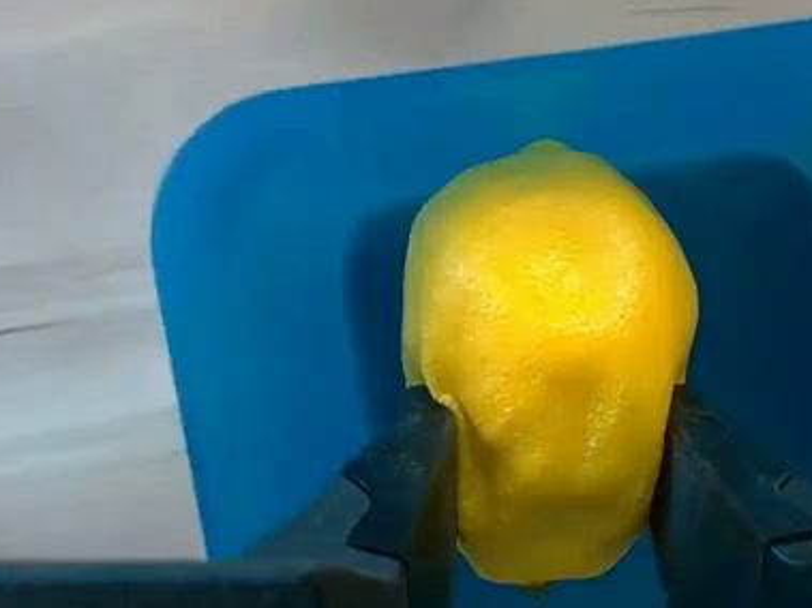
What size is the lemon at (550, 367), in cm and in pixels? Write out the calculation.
Actual size ≈ 6.6 cm
Edge pixels: (550, 142), (550, 583)
Size in the image = 583 − 142 = 441 px
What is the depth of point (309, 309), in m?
0.149
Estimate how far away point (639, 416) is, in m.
0.092
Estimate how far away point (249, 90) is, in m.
0.151
